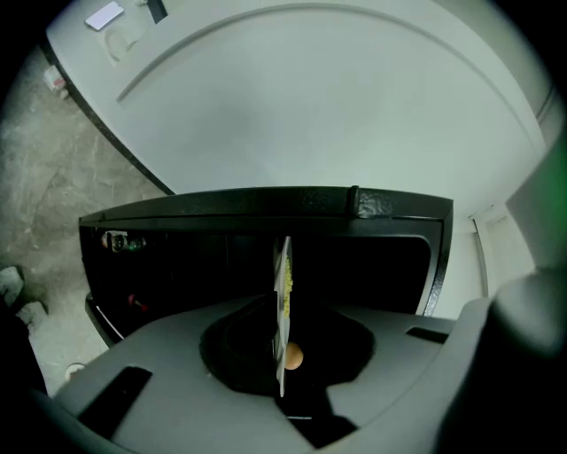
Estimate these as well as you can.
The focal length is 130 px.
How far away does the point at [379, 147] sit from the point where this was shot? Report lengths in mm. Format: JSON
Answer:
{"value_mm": 417}
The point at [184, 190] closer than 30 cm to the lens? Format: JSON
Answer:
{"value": false}
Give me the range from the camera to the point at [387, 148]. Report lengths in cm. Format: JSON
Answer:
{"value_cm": 41.1}
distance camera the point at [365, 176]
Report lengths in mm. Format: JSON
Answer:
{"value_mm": 565}
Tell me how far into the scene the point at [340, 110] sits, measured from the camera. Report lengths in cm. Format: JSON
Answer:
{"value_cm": 32.5}
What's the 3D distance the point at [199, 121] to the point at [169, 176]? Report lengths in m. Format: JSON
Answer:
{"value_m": 0.423}
